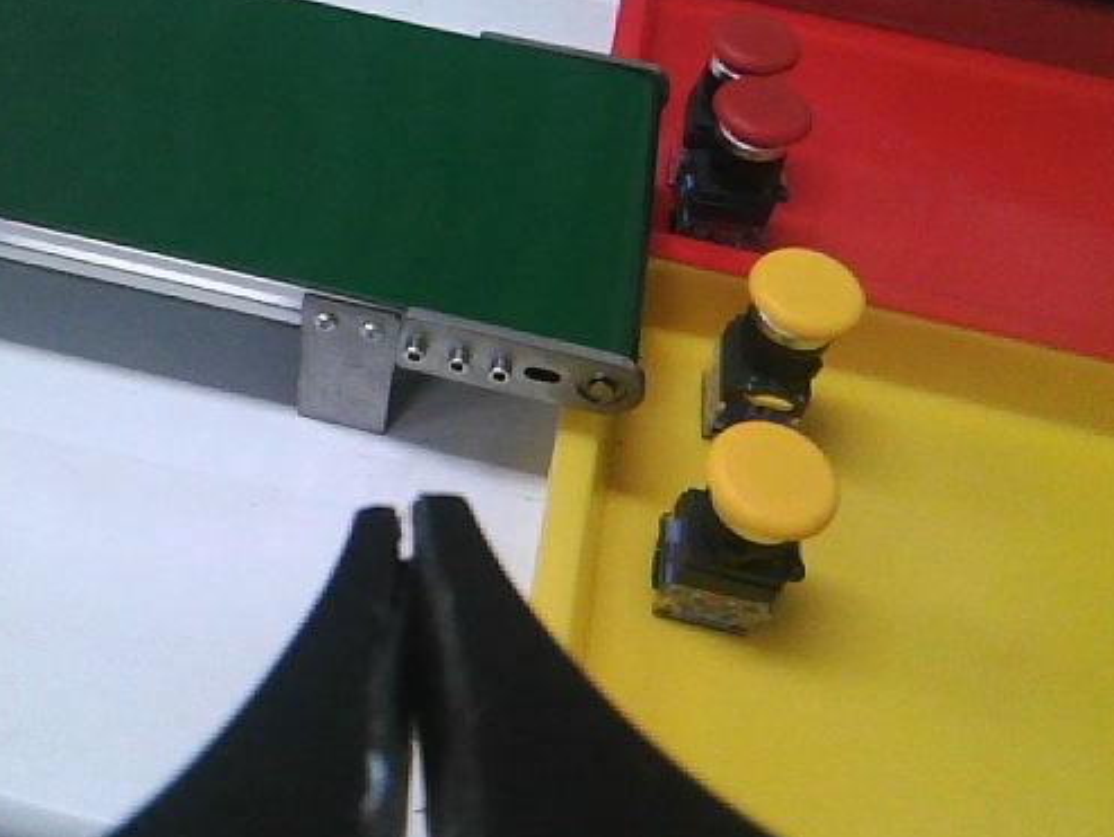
At a 2 centimeters opening, is the yellow button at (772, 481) too wide for the gripper fingers? Write 1 for yes and 0 for no.
1
Relative to the camera, is the yellow button closer or farther than the red tray at (961, 170)?
Closer.
To bring the red tray at (961, 170) to the yellow button, is the motion to the right or to the left in the image?
Left.
So to get the red tray at (961, 170) to the yellow tray at (932, 693), are we moving it closer to the camera or farther from the camera?
Closer.
As seen in the frame, should the yellow tray at (932, 693) be carried up or down to reach the yellow button?
Up.
To get to the yellow tray at (932, 693), does the red tray at (961, 170) need to travel up or down in the frame?
Down.
